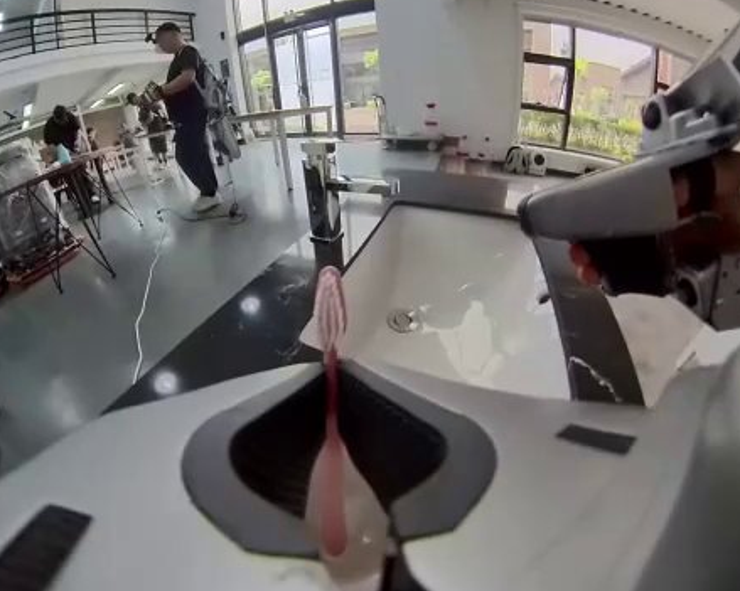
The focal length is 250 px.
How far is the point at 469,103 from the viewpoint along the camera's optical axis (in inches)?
128.96

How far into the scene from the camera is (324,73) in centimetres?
356.1

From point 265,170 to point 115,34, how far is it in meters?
4.444

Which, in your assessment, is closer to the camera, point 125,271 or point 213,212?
point 125,271

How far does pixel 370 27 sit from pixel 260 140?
3.088 meters

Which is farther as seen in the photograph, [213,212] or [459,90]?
[459,90]

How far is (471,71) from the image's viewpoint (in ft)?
9.643

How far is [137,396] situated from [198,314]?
0.896m

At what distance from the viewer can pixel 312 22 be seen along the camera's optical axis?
2.885 metres

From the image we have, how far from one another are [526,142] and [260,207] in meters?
4.487

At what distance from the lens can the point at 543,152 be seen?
340.7cm

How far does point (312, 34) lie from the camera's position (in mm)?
3057

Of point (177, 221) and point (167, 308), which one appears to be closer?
point (167, 308)

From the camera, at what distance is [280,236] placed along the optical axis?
1528 mm

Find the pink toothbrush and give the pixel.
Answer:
[329,455]

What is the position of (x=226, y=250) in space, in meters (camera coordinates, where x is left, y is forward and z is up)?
(0.868, 1.372, 0.254)

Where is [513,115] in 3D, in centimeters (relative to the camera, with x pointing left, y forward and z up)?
(-243.6, 325.1, 269.2)

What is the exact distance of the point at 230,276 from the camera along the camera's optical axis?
46.90 inches
